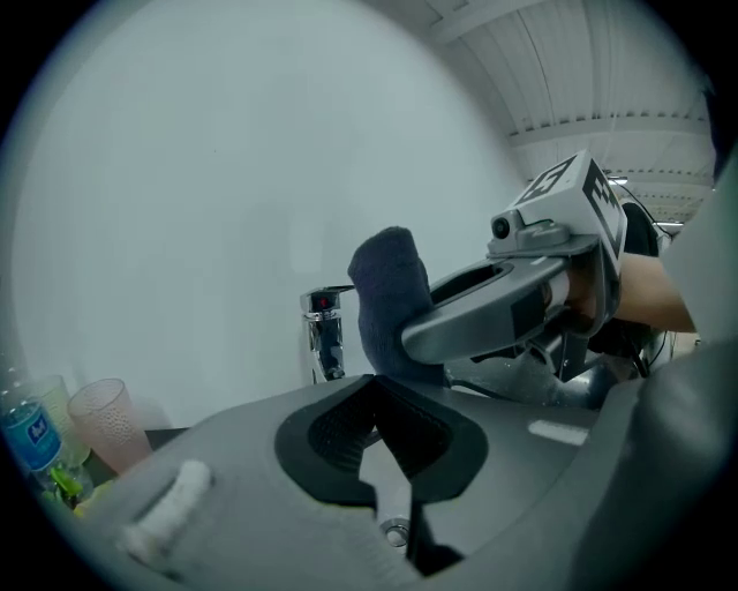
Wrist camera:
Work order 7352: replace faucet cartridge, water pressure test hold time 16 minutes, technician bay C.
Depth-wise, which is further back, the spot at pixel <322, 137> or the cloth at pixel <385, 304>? the spot at pixel <322, 137>
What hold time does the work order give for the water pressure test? 16 minutes
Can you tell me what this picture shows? A wide-angle view over a grey gripper shows a second, similar gripper worn on someone's arm holding a dark fabric item near a chrome faucet, with cups and a bottle off to the left.
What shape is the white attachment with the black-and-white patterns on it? It is shaped like a box with flat sides.
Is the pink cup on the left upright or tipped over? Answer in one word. Upright
